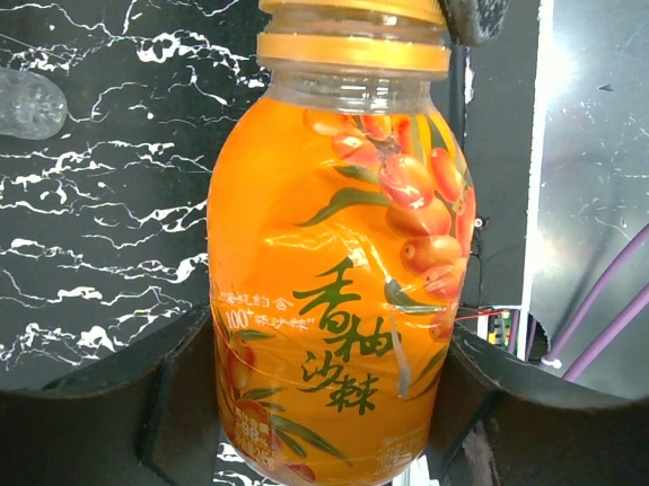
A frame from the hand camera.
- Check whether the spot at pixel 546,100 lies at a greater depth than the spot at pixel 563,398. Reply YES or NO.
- YES
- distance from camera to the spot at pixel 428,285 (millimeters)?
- 86 mm
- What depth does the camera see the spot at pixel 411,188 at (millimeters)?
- 80 mm
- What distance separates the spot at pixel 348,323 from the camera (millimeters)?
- 87 mm
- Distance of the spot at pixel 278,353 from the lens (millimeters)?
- 92 mm
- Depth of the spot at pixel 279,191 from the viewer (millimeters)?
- 82 mm
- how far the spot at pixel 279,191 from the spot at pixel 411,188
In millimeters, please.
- 24 mm
